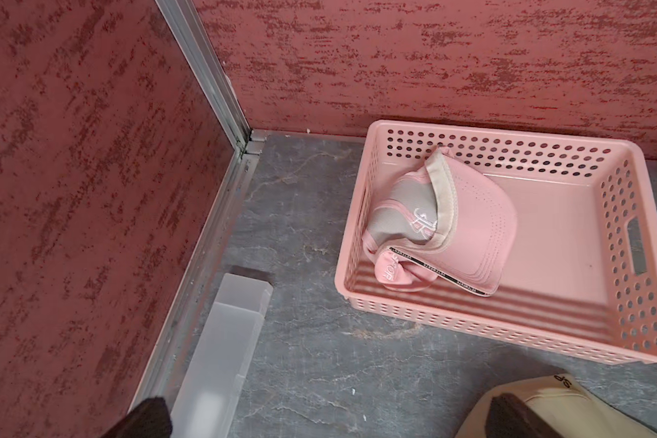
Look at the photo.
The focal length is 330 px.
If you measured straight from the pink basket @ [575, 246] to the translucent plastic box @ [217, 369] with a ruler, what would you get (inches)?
19.3 in
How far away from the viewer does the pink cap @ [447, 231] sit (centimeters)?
46.1 cm
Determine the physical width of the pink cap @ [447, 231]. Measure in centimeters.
18.5 cm
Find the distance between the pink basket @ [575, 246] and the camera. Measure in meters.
0.448 m
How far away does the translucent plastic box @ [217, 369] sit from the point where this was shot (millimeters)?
412 mm
